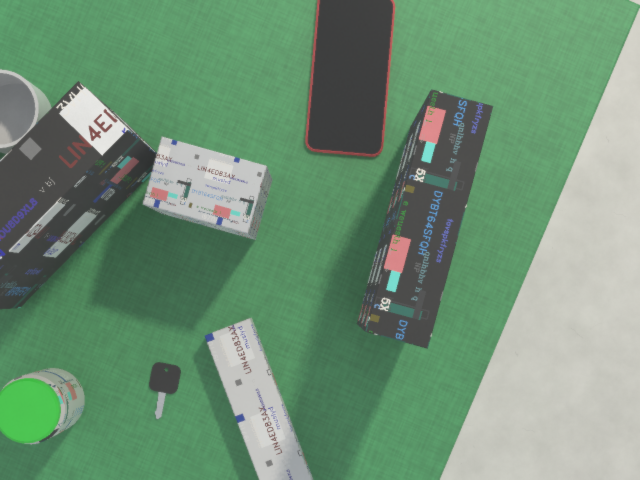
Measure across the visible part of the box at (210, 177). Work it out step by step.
Physical span ≈ 6.4 cm
Opposite edges: (198, 223), (218, 152)
Span in the image = √((218 - 198)² + (223 - 152)²) = 74 px
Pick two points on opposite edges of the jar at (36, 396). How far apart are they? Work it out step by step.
Physical span ≈ 6.0 cm
Opposite edges: (30, 373), (49, 437)
Span in the image = √((49 - 30)² + (437 - 373)²) = 67 px
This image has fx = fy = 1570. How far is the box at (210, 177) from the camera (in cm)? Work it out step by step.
Distance = focal length × physical span / span in the image = 1570 × 6.4 / 74 = 135.8 cm
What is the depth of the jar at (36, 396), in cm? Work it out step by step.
Distance = focal length × physical span / span in the image = 1570 × 6.0 / 67 = 140.6 cm
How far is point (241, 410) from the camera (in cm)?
144.6
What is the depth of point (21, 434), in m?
1.345
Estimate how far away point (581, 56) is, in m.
1.497
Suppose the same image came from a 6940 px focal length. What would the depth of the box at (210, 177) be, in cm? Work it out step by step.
Distance = focal length × physical span / span in the image = 6940 × 6.4 / 74 = 600.2 cm
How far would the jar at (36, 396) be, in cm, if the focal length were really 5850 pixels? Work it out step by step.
Distance = focal length × physical span / span in the image = 5850 × 6.0 / 67 = 523.9 cm
